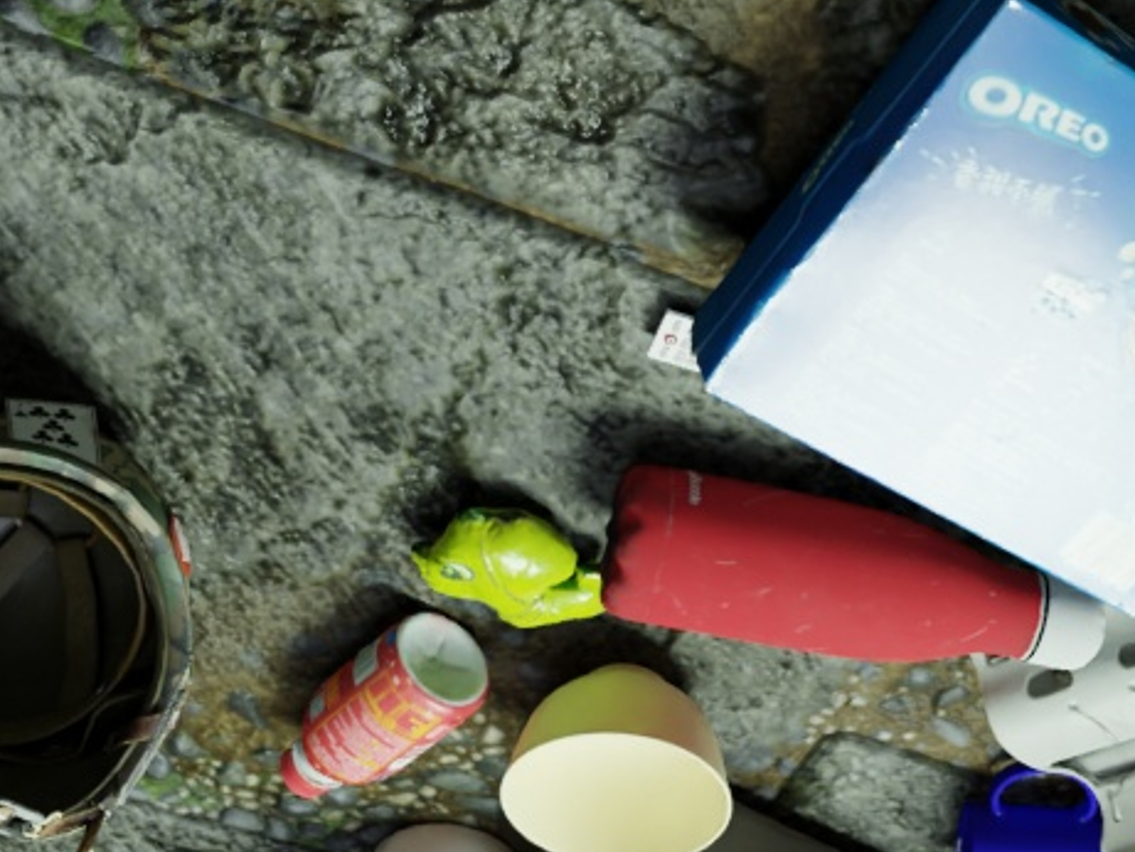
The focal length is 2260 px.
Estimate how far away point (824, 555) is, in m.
1.024
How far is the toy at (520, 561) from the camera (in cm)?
110.3
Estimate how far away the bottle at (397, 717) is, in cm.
118.5
